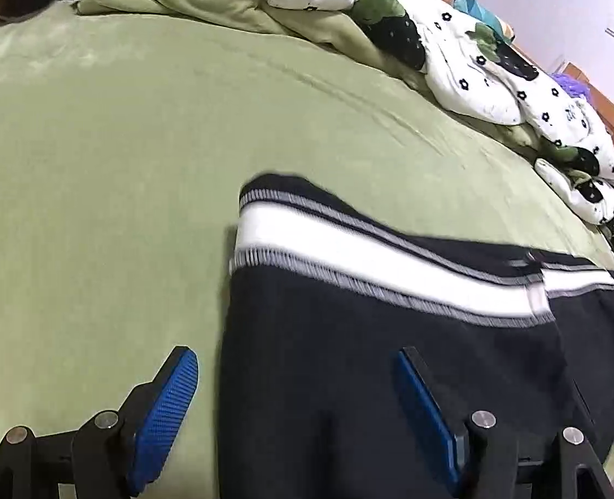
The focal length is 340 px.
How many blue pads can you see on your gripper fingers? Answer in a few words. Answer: Two blue pads
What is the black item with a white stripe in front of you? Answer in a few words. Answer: A piece of clothing
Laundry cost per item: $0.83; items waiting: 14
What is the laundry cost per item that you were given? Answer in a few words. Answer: $0.83
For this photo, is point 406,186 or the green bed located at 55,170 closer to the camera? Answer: green bed located at 55,170
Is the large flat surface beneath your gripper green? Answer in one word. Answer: Yes
